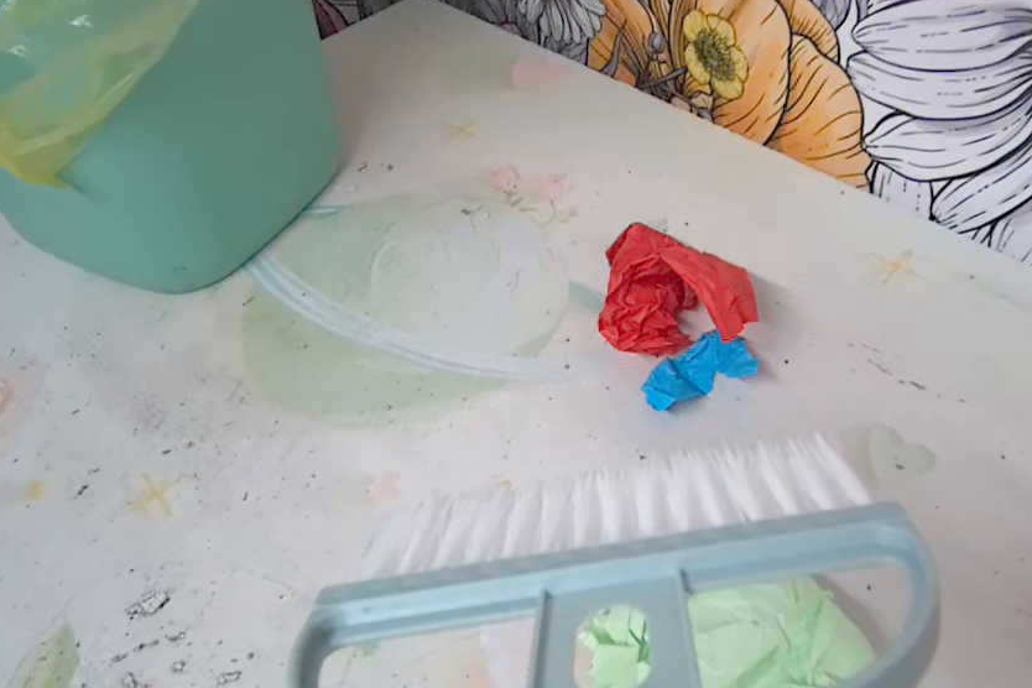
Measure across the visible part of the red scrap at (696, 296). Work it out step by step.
True size ≈ 7.9 cm
Endpoints: (609, 285), (757, 304)
Size in pixels = sqrt((757 - 609)^2 + (304 - 285)^2) = 149 px
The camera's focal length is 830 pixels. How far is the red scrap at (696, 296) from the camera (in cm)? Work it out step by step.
Distance = focal length * true size / size in pixels = 830 * 7.9 / 149 = 44.0 cm
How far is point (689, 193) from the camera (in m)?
0.562
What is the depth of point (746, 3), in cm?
56.2
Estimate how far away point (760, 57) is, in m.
0.577
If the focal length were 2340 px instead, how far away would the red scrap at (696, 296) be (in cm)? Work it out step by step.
Distance = focal length * true size / size in pixels = 2340 * 7.9 / 149 = 124.1 cm
